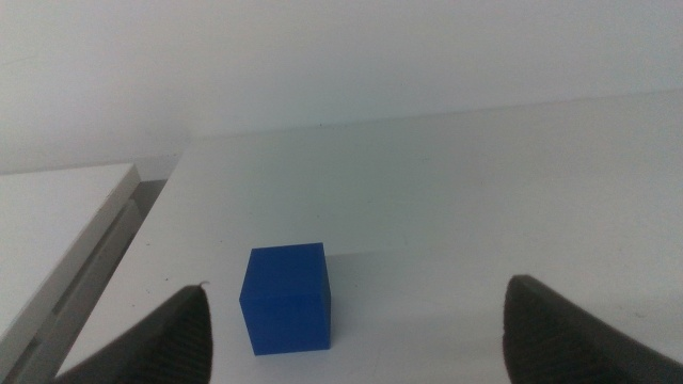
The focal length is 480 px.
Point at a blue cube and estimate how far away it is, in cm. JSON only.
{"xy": [285, 287], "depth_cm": 29.2}
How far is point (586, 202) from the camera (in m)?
0.42
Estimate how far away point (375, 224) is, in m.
0.43
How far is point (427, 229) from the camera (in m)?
0.42
